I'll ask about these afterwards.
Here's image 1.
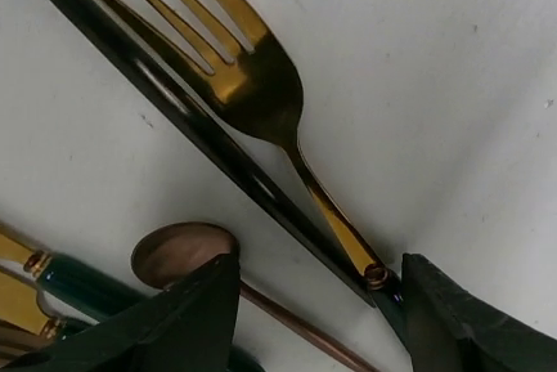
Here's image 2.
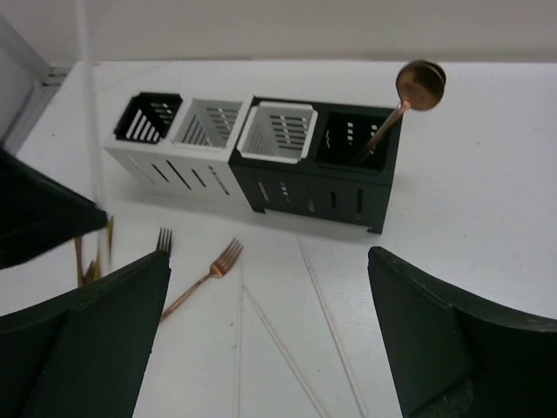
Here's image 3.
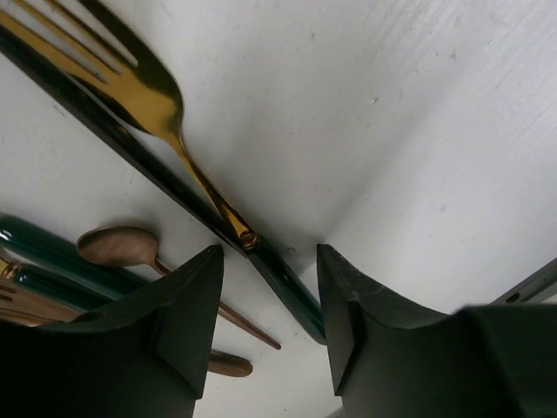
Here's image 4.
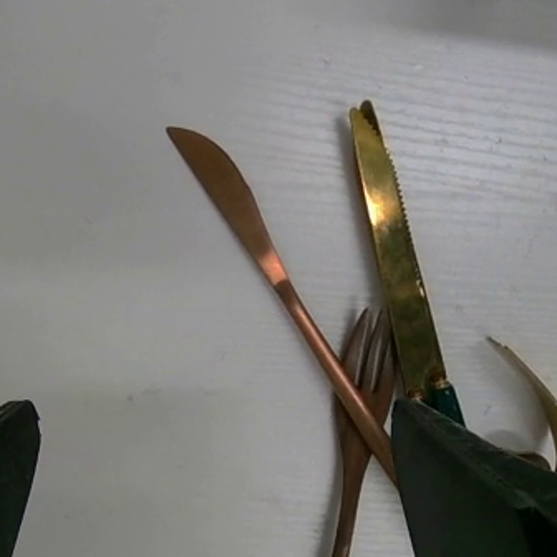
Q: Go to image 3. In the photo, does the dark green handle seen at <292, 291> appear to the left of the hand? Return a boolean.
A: false
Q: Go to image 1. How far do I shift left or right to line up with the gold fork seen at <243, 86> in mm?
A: left 16
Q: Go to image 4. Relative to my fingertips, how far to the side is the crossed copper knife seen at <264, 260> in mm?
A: right 18
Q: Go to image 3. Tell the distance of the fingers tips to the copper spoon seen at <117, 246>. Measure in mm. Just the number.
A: 61
